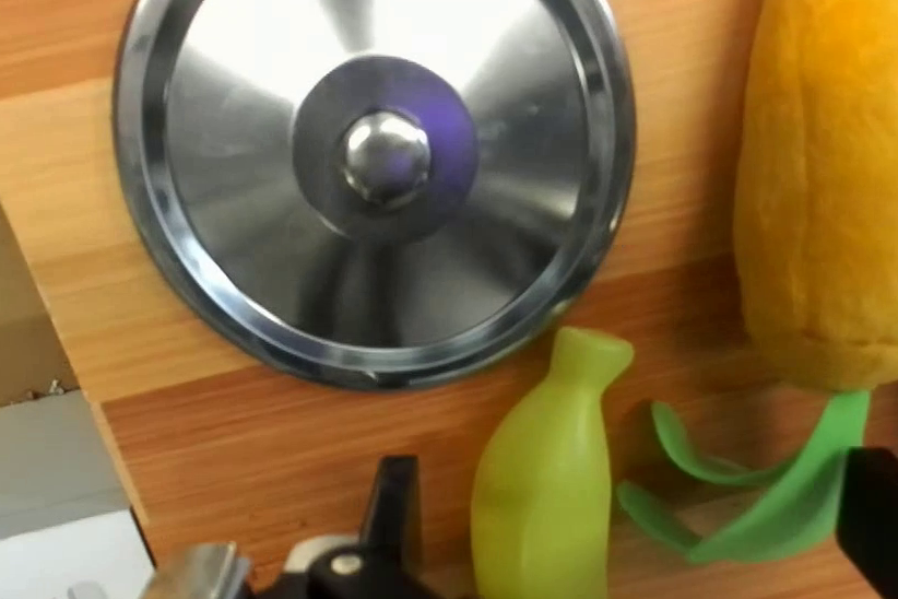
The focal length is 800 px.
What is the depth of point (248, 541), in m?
0.190
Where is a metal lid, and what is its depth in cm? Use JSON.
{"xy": [375, 145], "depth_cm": 15.8}
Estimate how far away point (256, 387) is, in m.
0.176
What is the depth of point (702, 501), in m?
0.201
